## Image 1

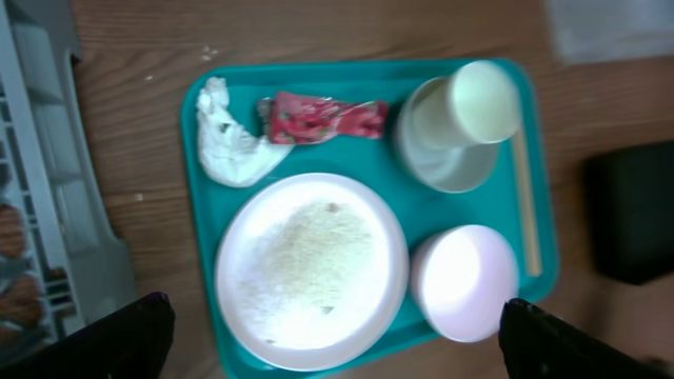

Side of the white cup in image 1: right.
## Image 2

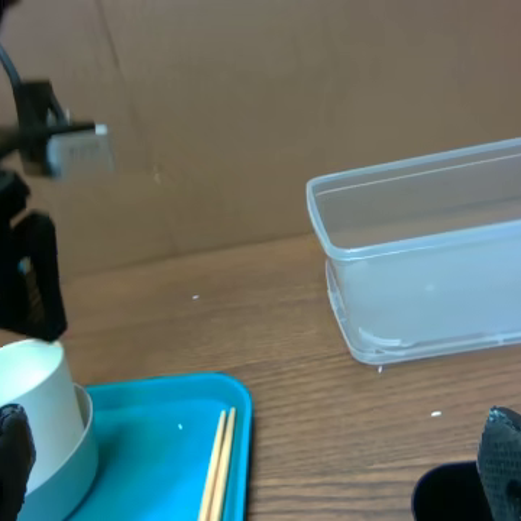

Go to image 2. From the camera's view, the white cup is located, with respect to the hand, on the left.
